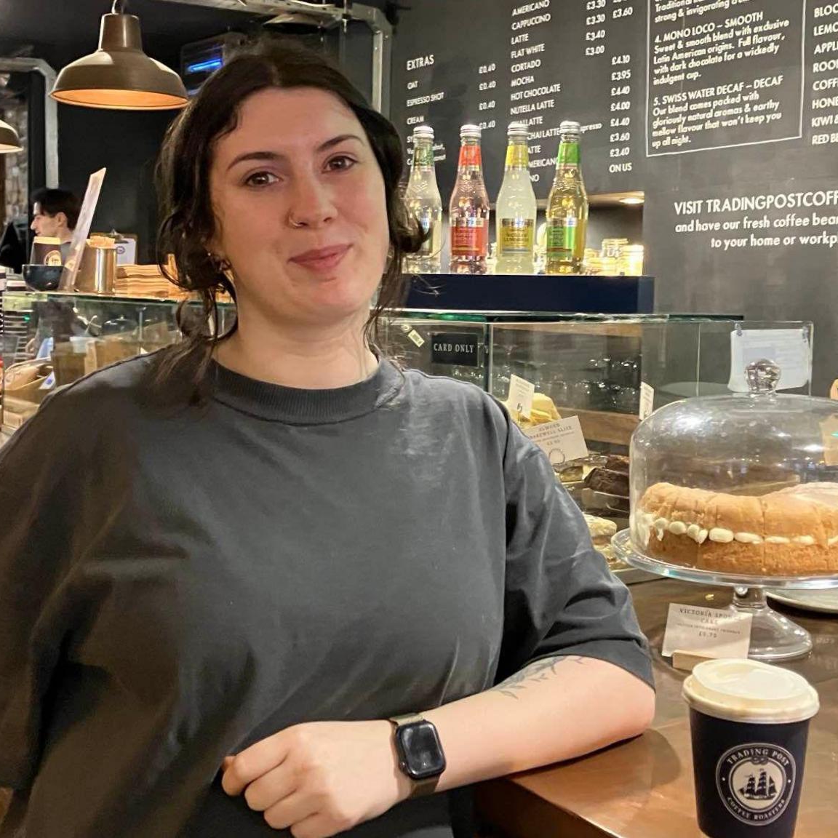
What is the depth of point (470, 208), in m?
2.375
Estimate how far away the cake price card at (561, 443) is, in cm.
187.1
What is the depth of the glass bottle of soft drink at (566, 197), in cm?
234.0
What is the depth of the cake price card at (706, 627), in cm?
150.1
